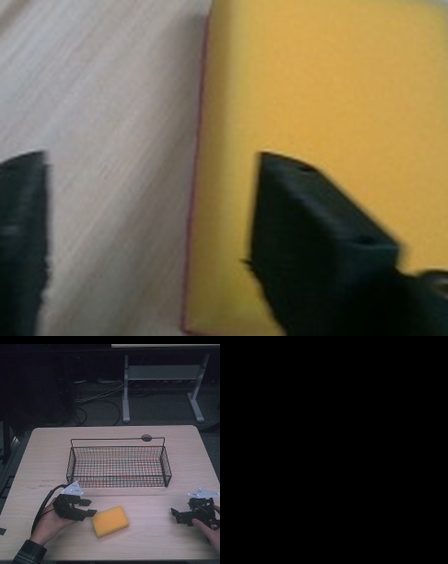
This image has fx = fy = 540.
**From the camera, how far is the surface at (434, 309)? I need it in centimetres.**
About 6.9 cm.

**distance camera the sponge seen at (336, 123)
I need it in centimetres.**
The camera is 15.1 cm from the sponge seen at (336, 123).

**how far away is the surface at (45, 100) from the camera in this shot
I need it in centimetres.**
I'd say 15.5 cm.

